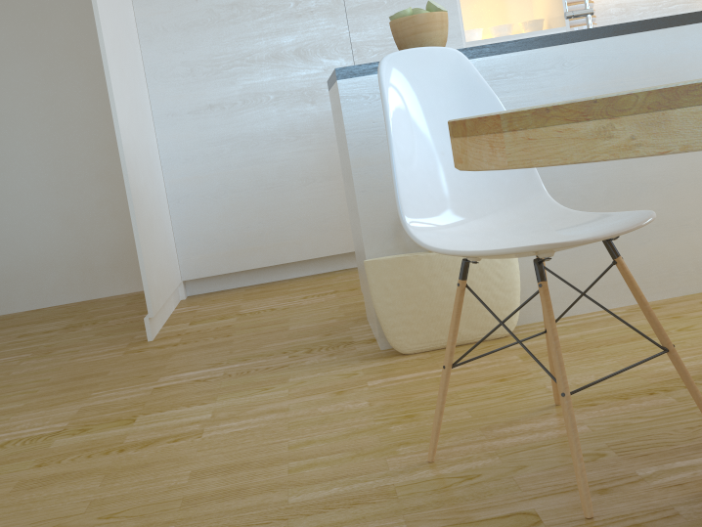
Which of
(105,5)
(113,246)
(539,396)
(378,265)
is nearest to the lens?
(539,396)

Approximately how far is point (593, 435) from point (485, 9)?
376cm

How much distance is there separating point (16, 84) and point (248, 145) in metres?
1.55

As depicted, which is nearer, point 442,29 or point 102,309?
point 442,29

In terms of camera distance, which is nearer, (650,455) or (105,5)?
(650,455)

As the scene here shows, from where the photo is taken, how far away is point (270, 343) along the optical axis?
330cm

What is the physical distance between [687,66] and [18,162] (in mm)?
3818

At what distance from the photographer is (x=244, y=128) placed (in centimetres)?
457

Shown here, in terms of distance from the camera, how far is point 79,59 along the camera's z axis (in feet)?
16.5

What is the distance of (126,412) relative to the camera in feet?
8.88

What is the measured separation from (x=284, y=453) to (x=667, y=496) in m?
0.91

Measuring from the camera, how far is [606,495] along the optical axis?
5.35 ft

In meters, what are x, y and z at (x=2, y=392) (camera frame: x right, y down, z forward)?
(-1.28, 0.47, 3.23)

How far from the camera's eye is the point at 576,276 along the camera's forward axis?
2.95 m

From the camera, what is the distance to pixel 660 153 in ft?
2.80

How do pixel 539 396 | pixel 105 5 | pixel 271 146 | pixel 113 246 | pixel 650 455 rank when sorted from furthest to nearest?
pixel 113 246 > pixel 271 146 > pixel 105 5 > pixel 539 396 > pixel 650 455

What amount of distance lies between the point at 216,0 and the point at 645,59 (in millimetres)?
2440

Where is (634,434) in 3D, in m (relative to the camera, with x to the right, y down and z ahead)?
(0.61, 0.36, 1.88)

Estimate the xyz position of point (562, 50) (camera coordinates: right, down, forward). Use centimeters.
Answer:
(71, -71, 284)

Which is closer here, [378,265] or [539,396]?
[539,396]

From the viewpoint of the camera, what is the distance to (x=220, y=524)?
5.86ft

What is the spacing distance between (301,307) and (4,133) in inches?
93.1

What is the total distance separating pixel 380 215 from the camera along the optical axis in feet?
9.41
